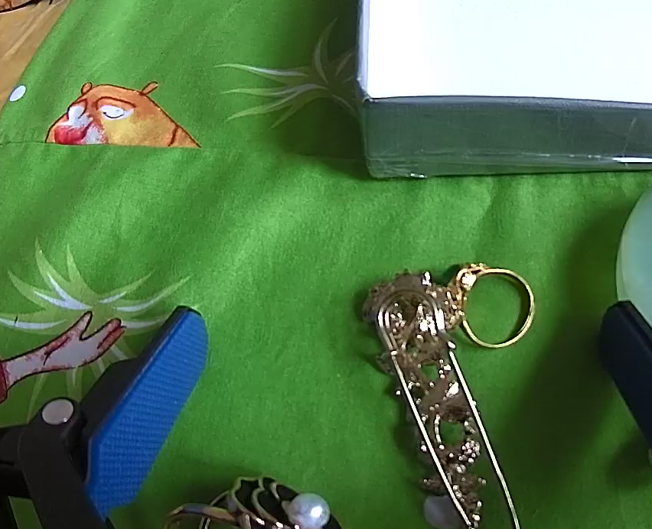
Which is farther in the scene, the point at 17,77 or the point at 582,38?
the point at 17,77

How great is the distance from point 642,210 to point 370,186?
0.256 feet

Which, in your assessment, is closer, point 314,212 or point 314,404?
point 314,404

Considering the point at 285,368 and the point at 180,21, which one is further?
the point at 180,21

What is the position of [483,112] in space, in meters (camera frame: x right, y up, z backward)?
(0.039, 0.037, -0.107)

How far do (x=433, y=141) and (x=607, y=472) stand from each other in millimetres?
98

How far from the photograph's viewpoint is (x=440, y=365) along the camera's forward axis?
10.9 centimetres

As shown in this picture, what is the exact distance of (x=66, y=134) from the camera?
16.6 cm

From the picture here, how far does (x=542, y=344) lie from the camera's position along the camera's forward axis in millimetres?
110

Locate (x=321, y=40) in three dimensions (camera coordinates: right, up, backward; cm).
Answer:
(-0.4, 8.7, -17.1)

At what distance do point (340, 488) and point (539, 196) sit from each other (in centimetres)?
9.8

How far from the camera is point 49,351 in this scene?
0.420ft

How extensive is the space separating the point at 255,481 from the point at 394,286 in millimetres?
58

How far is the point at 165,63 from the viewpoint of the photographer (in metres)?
0.18

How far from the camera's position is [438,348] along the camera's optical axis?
0.11 m

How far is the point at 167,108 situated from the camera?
16.5 centimetres

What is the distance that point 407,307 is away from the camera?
0.374 feet
